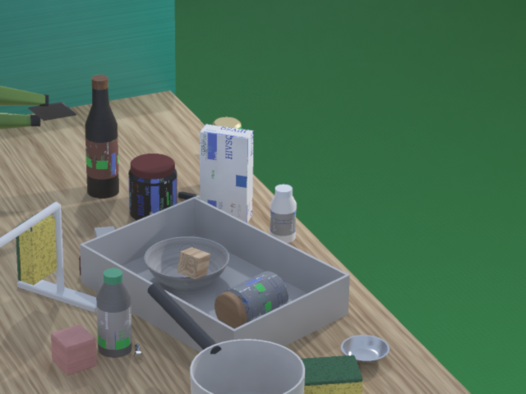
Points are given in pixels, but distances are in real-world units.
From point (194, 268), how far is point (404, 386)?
41.4 cm

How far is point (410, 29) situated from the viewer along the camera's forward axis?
6.541 meters

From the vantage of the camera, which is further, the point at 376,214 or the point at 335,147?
the point at 335,147

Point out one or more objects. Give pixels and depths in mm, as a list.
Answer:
- tile (53,111): 3288 mm
- sponge (332,375): 2776 mm

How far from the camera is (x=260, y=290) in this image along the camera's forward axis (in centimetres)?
294.1

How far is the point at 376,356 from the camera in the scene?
288.6 cm

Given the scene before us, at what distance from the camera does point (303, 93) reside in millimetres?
6018

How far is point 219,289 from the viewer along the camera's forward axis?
3071mm

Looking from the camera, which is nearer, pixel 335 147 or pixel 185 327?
pixel 185 327

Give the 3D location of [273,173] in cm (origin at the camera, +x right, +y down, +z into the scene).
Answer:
(3.1, -7.1, 548.9)

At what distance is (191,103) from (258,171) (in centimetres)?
53.6

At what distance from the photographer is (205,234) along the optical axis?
3222 millimetres

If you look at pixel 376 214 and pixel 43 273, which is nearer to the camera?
pixel 43 273

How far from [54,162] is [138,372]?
2.516 ft

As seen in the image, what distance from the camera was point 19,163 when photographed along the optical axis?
349.4 cm

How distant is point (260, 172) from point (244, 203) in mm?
2226

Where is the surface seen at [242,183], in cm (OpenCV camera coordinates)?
(-3.6, -2.4, 325.0)

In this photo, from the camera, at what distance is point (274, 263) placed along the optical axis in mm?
3102
